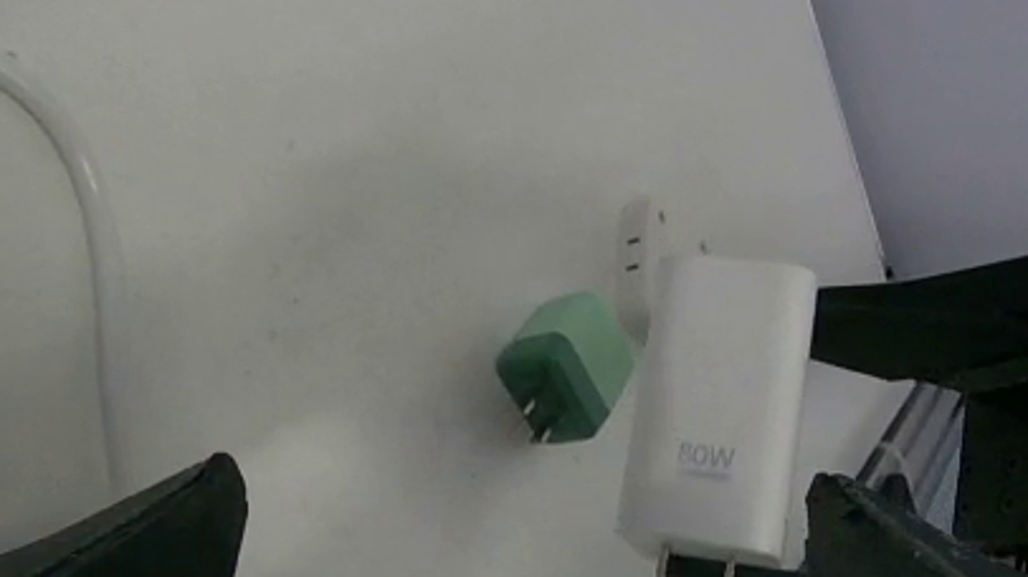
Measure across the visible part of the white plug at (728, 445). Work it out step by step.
Physical size: about 3.0 cm
Endpoints: (631, 434), (794, 454)
Apparent size = sqrt((794 - 631)^2 + (454 - 434)^2) = 164 px
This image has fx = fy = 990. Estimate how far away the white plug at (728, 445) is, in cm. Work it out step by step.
Distance from the camera = focal length * physical size / apparent size = 990 * 3.0 / 164 = 18.1 cm
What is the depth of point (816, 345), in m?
0.23
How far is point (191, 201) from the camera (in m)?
0.27
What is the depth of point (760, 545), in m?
0.18
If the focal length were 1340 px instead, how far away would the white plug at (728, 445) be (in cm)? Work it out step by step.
Distance from the camera = focal length * physical size / apparent size = 1340 * 3.0 / 164 = 24.5 cm
